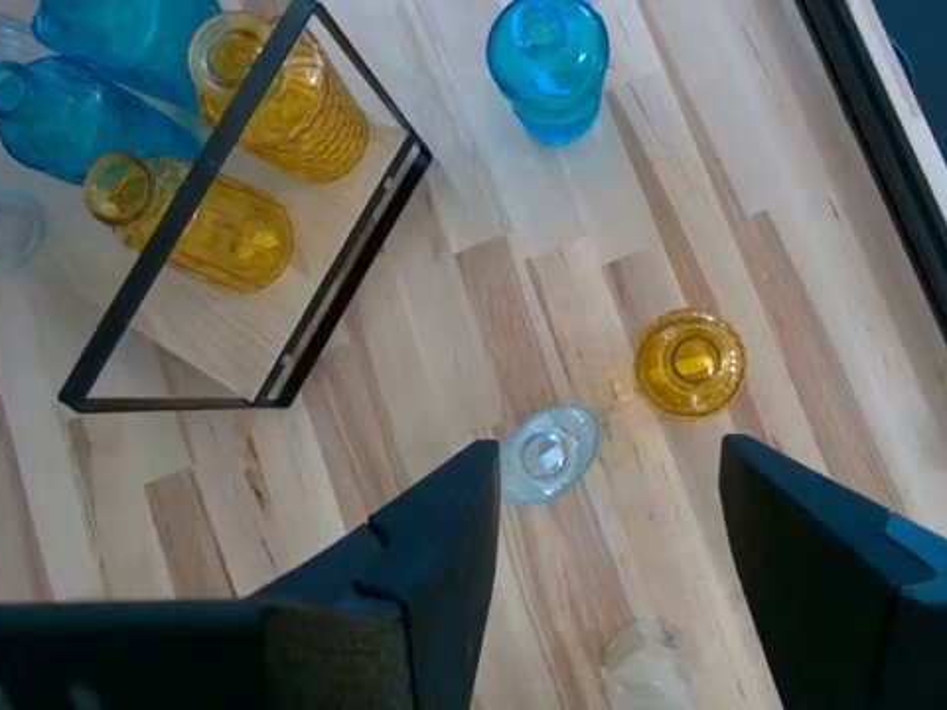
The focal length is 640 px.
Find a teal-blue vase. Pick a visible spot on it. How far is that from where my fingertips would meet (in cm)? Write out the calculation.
Where the fingertips would meet: at (612, 463), depth ≈ 10.9 cm
Teal-blue vase: at (72, 119), depth ≈ 33.2 cm
Ahead = object depth - fingertip depth = 33.2 - 10.9 = 22.3 cm
Right of the fingertips ≈ -26.2 cm
Down from the fingertips ≈ -14.2 cm
Total distance = sqrt(ahead^2 + right^2 + down^2) = sqrt(22.3^2 + (-26.2)^2 + (-14.2)^2) = 37.2 cm
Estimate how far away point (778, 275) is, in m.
0.414
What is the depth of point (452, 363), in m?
0.433
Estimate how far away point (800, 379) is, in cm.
40.8
